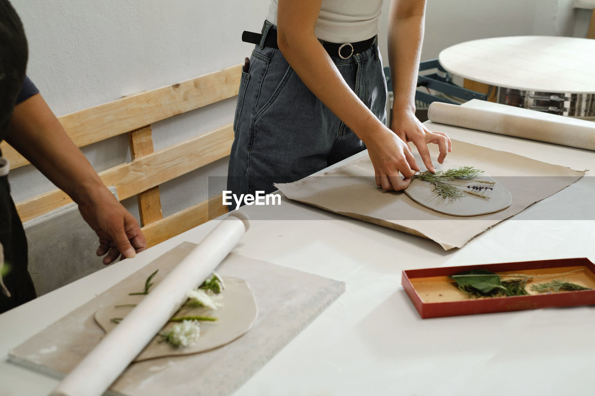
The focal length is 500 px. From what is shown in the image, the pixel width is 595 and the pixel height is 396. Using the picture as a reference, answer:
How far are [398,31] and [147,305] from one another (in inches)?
42.3

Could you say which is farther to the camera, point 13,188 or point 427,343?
point 13,188

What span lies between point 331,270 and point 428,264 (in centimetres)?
17

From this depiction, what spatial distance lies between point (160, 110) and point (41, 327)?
1.52 meters

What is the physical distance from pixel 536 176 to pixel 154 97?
1.52 metres

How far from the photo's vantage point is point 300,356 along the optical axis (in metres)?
0.67

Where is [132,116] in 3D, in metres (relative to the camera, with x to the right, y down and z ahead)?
(-0.66, -0.33, 2.00)

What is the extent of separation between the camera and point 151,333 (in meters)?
0.65

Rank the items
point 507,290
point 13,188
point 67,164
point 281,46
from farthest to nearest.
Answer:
1. point 13,188
2. point 281,46
3. point 67,164
4. point 507,290

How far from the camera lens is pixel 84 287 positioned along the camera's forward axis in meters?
0.82

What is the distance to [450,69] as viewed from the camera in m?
2.09

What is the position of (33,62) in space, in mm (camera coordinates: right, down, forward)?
(-881, -452, 1668)

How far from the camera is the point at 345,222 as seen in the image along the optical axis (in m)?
1.02

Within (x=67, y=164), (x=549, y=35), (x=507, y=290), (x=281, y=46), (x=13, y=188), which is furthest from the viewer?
(x=549, y=35)

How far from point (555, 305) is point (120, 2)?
1.80m

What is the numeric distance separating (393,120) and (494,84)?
782 mm

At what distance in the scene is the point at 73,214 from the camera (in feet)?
5.41

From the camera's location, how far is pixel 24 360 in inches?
25.5

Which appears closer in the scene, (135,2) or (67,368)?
(67,368)

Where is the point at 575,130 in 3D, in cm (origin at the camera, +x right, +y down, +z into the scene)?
(74, -18, 132)

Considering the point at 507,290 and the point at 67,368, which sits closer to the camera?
the point at 67,368

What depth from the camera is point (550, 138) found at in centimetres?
136

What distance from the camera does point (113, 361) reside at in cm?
59
